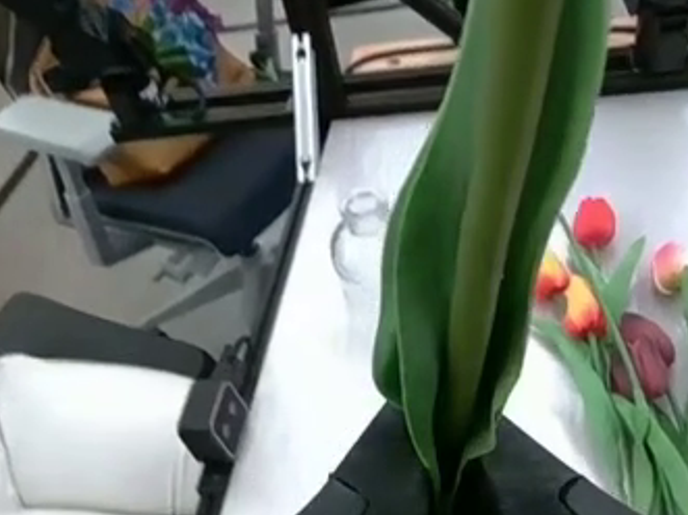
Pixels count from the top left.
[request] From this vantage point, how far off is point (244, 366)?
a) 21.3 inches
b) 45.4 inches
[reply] a
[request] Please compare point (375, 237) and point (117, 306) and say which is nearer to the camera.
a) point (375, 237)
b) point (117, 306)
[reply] a
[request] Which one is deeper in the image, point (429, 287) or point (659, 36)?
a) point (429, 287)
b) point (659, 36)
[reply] b
